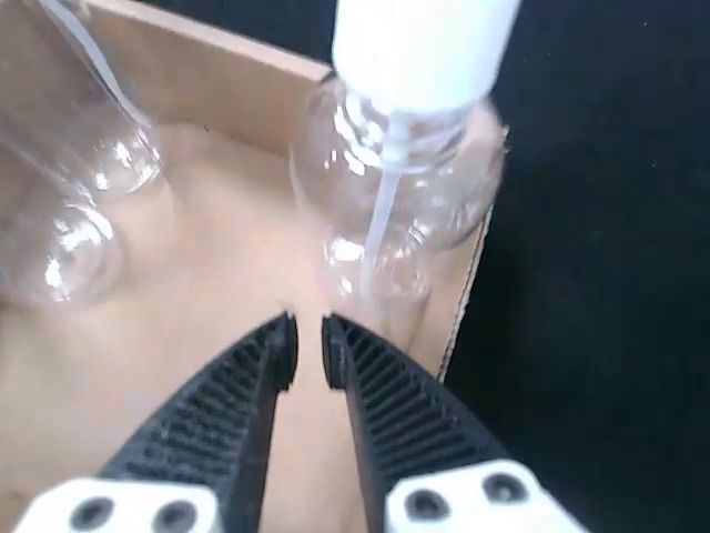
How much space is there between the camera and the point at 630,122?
0.194 metres

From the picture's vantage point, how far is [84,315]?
6.81 inches

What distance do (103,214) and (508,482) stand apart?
0.165 meters

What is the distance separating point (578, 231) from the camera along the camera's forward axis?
0.596ft

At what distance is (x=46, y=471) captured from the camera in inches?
6.27

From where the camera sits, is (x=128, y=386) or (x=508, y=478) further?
(x=128, y=386)

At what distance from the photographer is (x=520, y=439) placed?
0.161 m

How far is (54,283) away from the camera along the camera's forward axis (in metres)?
0.176

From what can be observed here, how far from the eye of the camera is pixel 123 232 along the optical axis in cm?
18.1

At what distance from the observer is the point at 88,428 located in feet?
0.536

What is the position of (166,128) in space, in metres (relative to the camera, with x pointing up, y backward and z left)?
(0.053, -0.193, 0.076)

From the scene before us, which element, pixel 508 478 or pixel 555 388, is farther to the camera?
pixel 555 388

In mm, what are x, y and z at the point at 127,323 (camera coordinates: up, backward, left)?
(-20, -173, 81)

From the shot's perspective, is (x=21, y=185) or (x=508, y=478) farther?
(x=21, y=185)

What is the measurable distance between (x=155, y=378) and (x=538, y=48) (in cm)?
19.1

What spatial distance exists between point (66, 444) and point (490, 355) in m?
0.142

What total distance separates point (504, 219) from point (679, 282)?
0.214 ft
